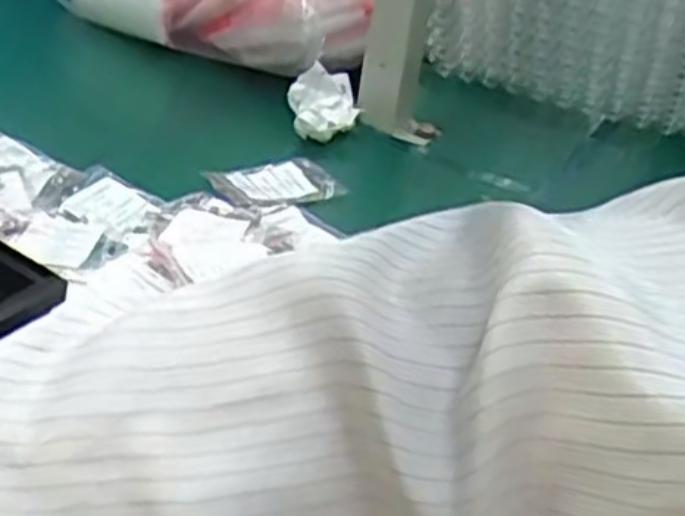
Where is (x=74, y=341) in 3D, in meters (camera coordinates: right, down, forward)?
(-0.072, 0.022, 0.243)

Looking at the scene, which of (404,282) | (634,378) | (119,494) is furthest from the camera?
(404,282)

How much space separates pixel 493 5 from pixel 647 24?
137mm

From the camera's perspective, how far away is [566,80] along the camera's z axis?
834mm

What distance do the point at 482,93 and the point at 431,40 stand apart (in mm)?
73

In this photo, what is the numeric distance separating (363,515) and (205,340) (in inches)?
2.34

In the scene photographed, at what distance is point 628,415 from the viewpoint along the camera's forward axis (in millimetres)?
191

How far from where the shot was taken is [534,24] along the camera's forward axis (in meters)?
0.81

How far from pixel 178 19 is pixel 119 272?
0.39m

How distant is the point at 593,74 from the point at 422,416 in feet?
2.17

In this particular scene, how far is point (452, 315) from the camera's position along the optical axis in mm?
235

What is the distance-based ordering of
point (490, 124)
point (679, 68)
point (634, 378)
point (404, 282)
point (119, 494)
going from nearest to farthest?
point (634, 378)
point (119, 494)
point (404, 282)
point (679, 68)
point (490, 124)

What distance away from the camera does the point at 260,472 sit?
0.735ft

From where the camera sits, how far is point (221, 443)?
0.23 m

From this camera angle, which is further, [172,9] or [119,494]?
[172,9]

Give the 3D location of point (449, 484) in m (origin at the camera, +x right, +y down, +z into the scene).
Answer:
(0.024, 0.051, 0.211)

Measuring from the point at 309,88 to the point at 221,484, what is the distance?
61.1 cm

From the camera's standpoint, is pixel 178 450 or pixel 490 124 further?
pixel 490 124

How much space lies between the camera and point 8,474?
0.22m

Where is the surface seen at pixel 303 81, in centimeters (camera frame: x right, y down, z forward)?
(-3.4, -15.5, 80.1)

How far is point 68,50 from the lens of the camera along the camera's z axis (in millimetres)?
992

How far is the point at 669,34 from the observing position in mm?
741

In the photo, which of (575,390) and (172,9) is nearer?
(575,390)
